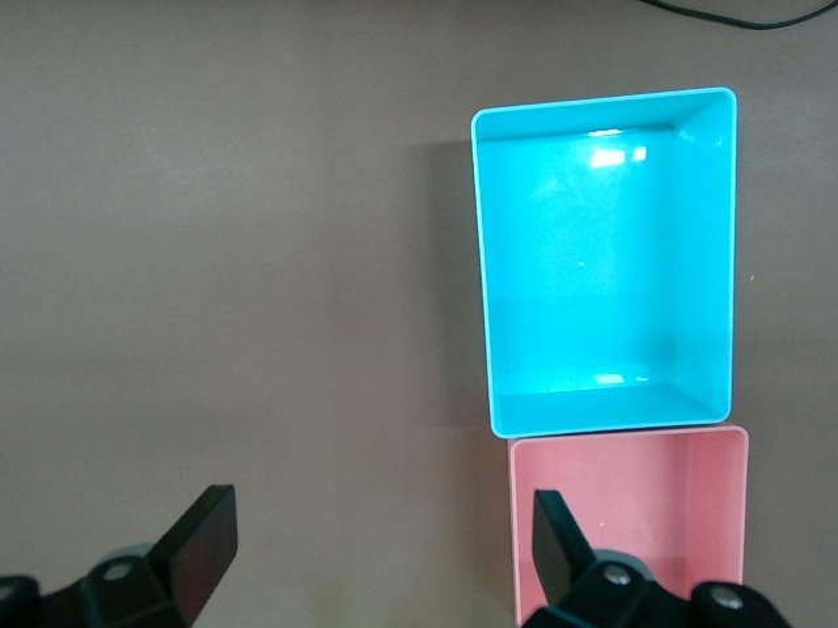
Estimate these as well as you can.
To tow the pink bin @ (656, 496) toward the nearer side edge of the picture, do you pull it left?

no

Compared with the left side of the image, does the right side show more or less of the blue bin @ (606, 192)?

more

